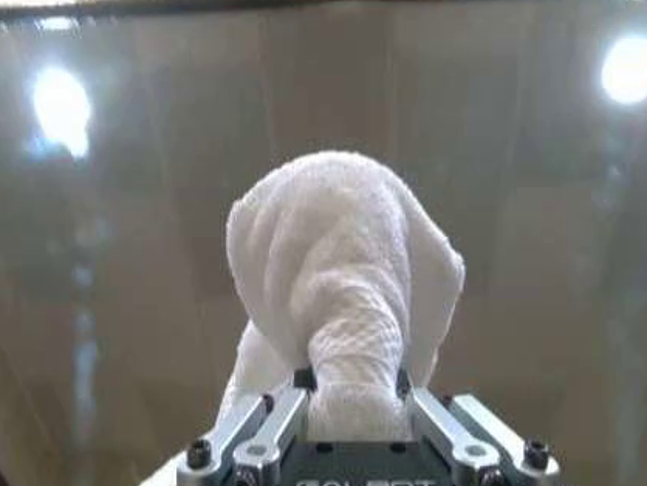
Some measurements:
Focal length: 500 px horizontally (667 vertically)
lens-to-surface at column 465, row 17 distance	1.09 meters
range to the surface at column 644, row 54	1.09 meters
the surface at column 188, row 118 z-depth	1.22 meters
